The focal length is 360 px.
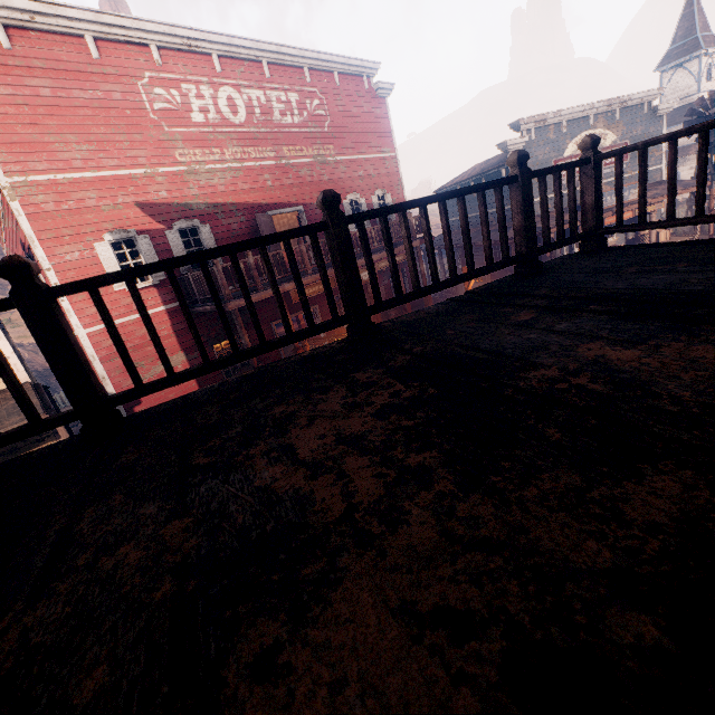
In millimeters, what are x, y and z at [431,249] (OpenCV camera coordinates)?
(624, -905, 3002)

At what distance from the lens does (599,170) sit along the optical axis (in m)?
3.60

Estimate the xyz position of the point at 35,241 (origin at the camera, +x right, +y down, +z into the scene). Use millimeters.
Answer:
(-8375, -3004, 9289)

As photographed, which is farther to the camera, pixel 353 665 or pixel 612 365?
pixel 612 365

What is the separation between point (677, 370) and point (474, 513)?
1.07 metres

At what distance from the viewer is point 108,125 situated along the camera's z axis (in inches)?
403

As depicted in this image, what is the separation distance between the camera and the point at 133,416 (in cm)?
247

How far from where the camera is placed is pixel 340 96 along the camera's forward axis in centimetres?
1591

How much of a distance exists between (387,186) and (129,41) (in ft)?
37.4

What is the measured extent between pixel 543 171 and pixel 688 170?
48.8 m

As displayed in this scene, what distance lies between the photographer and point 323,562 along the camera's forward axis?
944 mm

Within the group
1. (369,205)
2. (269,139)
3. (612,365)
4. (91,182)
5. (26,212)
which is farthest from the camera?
(369,205)

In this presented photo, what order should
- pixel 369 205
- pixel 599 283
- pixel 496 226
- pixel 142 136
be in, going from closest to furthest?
pixel 599 283 → pixel 142 136 → pixel 369 205 → pixel 496 226

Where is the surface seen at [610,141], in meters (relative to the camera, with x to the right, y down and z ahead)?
(13.75, -11.74, 19.42)

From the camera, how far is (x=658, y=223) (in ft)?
10.7

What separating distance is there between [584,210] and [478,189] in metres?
1.53

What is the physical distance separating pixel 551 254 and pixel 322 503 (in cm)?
2053

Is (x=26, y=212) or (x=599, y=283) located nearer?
(x=599, y=283)

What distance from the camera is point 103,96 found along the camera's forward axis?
398 inches

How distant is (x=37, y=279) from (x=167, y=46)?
531 inches

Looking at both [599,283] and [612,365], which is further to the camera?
[599,283]

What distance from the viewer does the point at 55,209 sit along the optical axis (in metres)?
9.53

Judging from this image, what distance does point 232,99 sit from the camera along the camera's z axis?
41.5 feet
